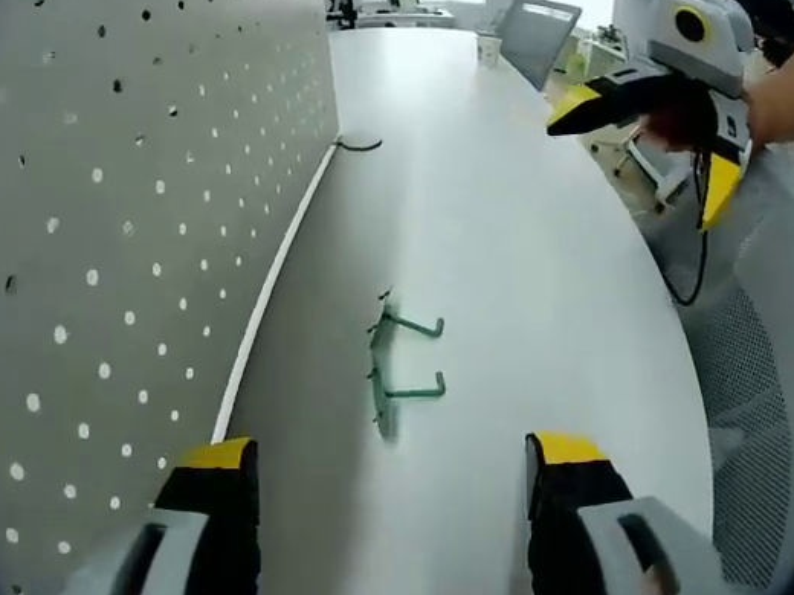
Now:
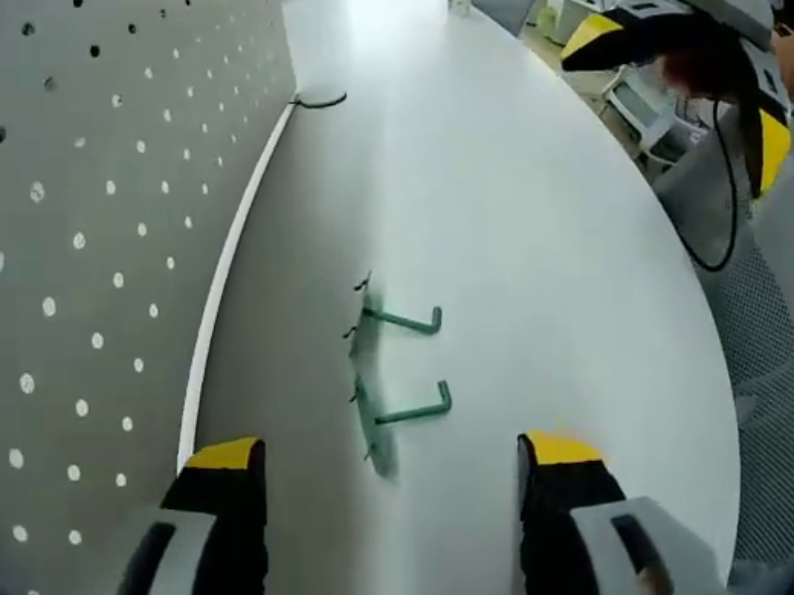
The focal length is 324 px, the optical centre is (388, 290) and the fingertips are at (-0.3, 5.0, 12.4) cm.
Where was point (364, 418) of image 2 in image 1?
[376, 391]
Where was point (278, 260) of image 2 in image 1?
[315, 273]
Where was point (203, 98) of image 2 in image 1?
[247, 121]
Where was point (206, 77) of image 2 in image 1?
[251, 101]
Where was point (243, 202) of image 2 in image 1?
[288, 232]
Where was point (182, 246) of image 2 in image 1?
[216, 251]
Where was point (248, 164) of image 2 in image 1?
[291, 195]
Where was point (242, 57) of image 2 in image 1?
[284, 88]
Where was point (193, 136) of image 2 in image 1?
[235, 154]
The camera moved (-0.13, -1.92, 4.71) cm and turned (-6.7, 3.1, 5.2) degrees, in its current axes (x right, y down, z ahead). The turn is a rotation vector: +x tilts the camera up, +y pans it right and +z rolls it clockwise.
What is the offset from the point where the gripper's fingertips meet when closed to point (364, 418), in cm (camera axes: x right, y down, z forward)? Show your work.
Same point in image 1: (376, 391)
Lens distortion: small
Without the rotation = (376, 391) rotated by (6.7, -3.1, -5.2) degrees = (366, 352)
Disparity in y = 352 - 418 = -66 px
Pixels from centre = 352 - 290 = 62 px
Depth = (focal length * move down - pixels from centre * move ahead) / disparity = (324 * (-1.92) - 62 * 4.71) / (-66) = (-622.08 - 292.02) / (-66) = -914.1 / (-66) = 13.8 cm
Right of the camera ≈ -1.1 cm
Down from the camera ≈ 5.8 cm
Offset = (right, down, depth) - fingertips = (-1.1, 5.8, 13.8) - (-0.3, 5.0, 12.4) = (-0.8, 0.8, 1.4) cm
Would closing now pinch that exact spot? maybe
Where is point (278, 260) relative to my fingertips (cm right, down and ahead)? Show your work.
Same point in image 1: (315, 273)
Lens distortion: too large to triangulate
Depth by eye ≈ 18.9 cm
Right of the camera ≈ -6.7 cm
Down from the camera ≈ -1.9 cm
Offset = (right, down, depth) - fingertips = (-6.7, -1.9, 18.9) - (-0.3, 5.0, 12.4) = (-6.4, -6.9, 6.5) cm
Would closing now pinch that exact spot? no
